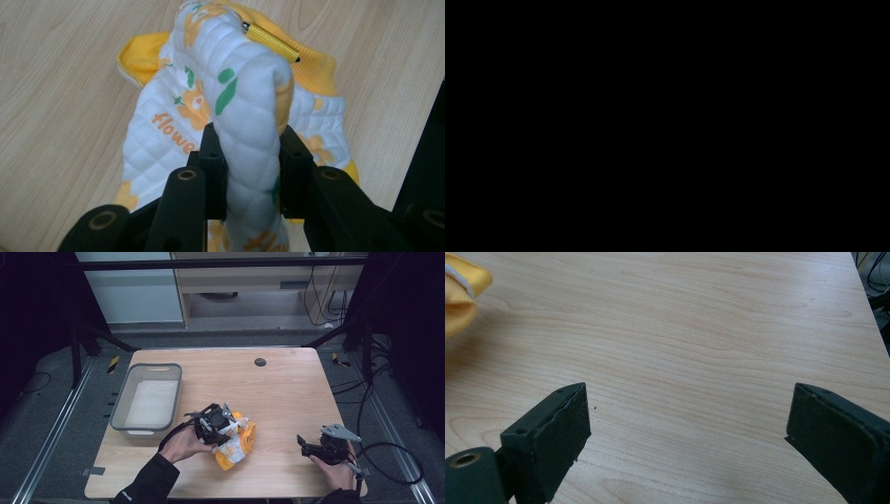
1. Give me the range from the camera to the quilted flower-print cloth at (x=230, y=126). In cm, please.
8cm.
2. Camera-to-spot at pixel (x=111, y=37) range? In cm, please.
22cm.
3. What's the z-distance of the spot at pixel (x=403, y=56) from the camera? In cm, please.
21cm.
4. Report the depth value at the spot at pixel (x=373, y=51). In cm, please.
21cm.
